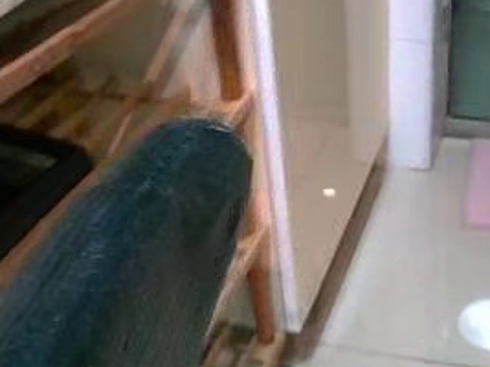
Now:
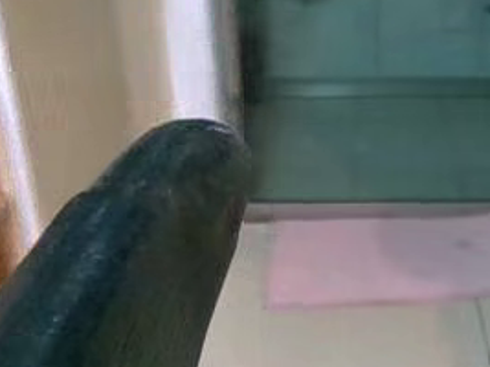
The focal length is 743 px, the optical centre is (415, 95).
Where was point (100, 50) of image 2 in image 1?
out of view
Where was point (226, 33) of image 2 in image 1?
out of view
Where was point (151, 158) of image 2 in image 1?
on the gripper
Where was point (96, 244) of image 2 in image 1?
on the gripper
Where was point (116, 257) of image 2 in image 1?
on the gripper
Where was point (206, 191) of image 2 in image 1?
on the gripper
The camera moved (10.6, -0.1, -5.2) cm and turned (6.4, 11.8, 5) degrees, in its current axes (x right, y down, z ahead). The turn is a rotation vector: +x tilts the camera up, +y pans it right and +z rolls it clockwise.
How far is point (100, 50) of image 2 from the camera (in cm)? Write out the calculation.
Same point in image 1: out of view, so can't triangulate
Depth ≈ 96.5 cm
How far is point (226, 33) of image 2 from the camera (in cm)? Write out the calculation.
Same point in image 1: out of view, so can't triangulate
Depth ≈ 132.3 cm
